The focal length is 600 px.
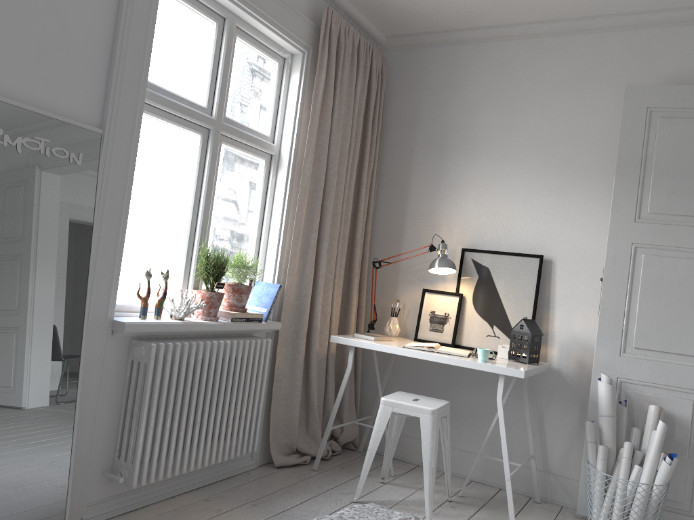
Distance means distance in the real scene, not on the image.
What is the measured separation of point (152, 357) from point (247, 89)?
153 centimetres

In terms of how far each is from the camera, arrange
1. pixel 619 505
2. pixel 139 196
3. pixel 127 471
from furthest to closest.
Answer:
1. pixel 619 505
2. pixel 139 196
3. pixel 127 471

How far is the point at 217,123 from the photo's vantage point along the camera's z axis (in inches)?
117

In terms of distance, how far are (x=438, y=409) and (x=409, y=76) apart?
2.28 metres

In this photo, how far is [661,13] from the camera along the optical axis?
3292 millimetres

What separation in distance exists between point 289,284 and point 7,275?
1598 millimetres

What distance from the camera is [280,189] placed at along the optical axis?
340 cm

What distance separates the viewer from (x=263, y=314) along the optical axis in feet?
10.4

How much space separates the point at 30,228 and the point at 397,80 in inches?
109

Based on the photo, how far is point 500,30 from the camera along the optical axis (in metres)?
3.73

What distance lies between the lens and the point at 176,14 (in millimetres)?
2740

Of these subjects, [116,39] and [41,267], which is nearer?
[41,267]

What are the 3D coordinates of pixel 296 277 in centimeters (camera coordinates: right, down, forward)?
(-29, 11, 341)

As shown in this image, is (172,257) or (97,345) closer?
(97,345)

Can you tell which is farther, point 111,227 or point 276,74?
point 276,74

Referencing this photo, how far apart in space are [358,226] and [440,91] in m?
1.06

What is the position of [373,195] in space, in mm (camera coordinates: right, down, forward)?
(179, -420, 4029)

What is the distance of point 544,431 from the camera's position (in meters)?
3.45

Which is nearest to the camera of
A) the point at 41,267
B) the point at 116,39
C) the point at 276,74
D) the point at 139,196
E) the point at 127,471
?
the point at 41,267

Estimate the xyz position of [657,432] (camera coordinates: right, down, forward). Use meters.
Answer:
(1.48, 0.83, 2.87)

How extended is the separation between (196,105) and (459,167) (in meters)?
1.75

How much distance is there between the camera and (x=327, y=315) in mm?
3629

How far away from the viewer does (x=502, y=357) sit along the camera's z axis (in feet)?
11.0
